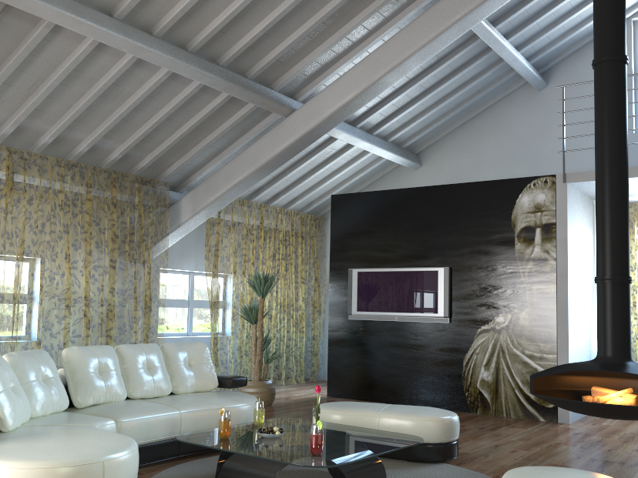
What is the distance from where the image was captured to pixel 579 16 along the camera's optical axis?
331 inches

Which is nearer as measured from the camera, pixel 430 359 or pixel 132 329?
pixel 430 359

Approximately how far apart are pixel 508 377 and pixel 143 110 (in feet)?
15.7

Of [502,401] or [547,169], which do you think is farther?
[547,169]

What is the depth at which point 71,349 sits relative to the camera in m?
4.73

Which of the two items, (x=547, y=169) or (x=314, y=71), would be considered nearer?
(x=314, y=71)

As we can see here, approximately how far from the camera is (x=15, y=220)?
438 inches

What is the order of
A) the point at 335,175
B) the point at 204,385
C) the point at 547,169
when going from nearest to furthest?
the point at 204,385, the point at 547,169, the point at 335,175

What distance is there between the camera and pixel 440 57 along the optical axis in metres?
8.07

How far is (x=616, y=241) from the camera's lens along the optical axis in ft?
16.3

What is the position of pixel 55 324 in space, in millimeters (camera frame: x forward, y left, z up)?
(10766, 4229, -1370)

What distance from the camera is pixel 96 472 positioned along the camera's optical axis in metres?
3.22

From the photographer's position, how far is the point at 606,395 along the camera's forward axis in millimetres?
4958

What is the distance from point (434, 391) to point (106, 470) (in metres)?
5.24

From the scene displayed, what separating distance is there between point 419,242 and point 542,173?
2195 mm

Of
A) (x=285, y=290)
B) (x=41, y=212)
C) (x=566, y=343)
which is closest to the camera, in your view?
(x=566, y=343)

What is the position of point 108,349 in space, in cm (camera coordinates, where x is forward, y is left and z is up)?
(499, 156, -82)

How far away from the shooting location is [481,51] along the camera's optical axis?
8.30m

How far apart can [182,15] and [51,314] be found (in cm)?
696

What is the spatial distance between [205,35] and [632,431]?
5.53 metres

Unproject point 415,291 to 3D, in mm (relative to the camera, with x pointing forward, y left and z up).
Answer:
(8100, -1138, -619)

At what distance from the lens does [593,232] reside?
828cm

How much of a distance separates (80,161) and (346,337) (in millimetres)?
3822
